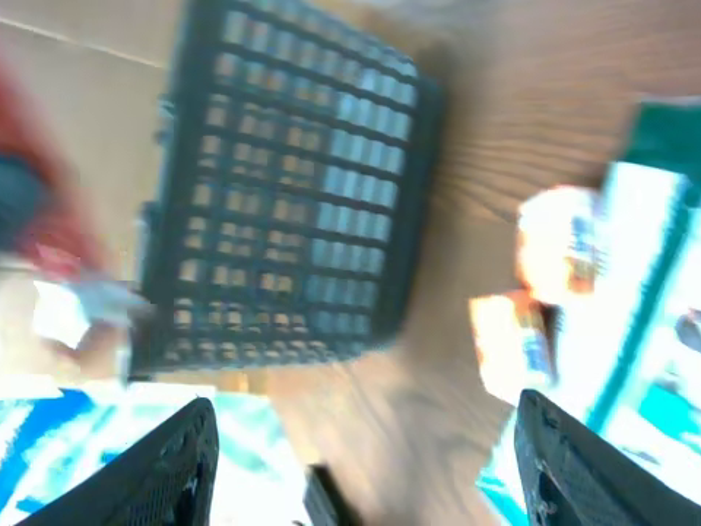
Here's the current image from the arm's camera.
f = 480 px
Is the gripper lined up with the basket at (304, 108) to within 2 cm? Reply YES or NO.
NO.
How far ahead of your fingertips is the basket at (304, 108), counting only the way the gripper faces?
39.5 cm.
